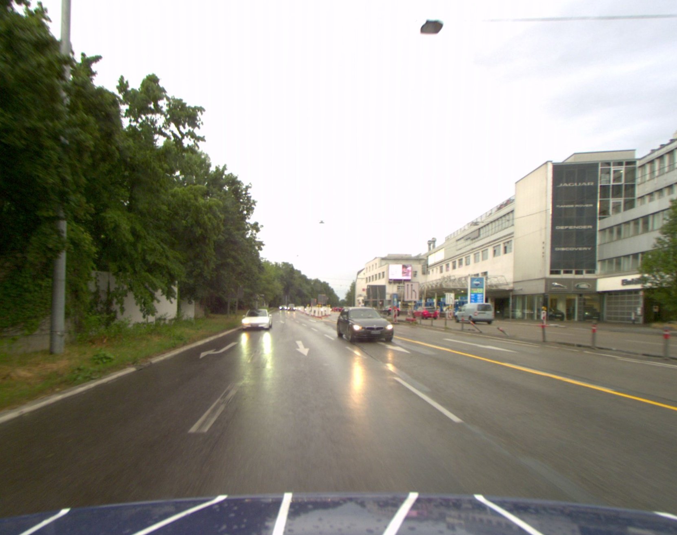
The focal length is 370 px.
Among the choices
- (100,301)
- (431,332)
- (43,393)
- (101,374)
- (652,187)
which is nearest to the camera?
(43,393)

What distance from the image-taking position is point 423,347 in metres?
14.2

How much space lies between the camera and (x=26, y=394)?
5829 mm

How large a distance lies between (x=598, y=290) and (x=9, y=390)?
54.9 metres

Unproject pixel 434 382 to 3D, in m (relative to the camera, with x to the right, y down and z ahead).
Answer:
(1.94, 2.43, 7.89)

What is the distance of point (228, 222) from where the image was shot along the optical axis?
93.7 feet

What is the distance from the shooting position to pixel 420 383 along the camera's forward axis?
7.85 meters

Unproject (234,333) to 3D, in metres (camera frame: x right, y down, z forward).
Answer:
(-6.53, 4.08, 21.99)

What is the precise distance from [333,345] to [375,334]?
78.0 inches

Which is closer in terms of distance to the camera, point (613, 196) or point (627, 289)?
point (627, 289)

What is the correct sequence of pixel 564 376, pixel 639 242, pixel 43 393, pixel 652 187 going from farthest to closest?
1. pixel 652 187
2. pixel 639 242
3. pixel 564 376
4. pixel 43 393

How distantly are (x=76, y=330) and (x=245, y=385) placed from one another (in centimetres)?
751

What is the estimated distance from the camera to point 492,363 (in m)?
10.5

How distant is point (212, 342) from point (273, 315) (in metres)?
9.70

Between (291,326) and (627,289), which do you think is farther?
(627,289)

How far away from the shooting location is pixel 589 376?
8.95m

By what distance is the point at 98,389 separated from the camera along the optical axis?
22.7 ft

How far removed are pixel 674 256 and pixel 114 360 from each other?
1546 inches

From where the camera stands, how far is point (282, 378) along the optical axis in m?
8.40

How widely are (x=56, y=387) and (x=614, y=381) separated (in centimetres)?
1144

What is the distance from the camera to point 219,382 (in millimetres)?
7776

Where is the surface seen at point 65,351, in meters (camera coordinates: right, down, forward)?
(-7.72, 2.36, 9.34)

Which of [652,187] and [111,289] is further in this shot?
[652,187]
